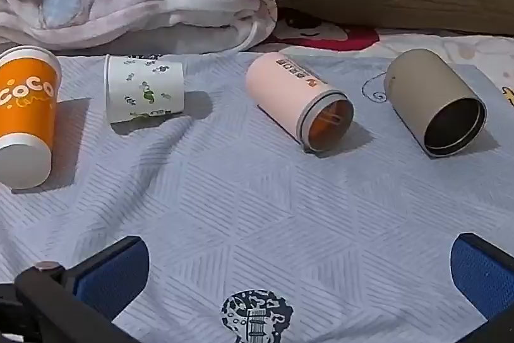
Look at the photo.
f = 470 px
Tell me if the beige cylinder at (432, 101) would slide into a 40 mm opening without touching the sides. Write 1 for yes and 0 for no.
0

Longest visible extent of the beige cylinder at (432, 101), in mm?
120

What's the depth to the beige cylinder at (432, 101), in mm?
446

What depth would a depth sensor at the camera report for the orange paper cup at (26, 72), in mm?
415

Depth to the grey cloth, please. (Unit: mm)
368

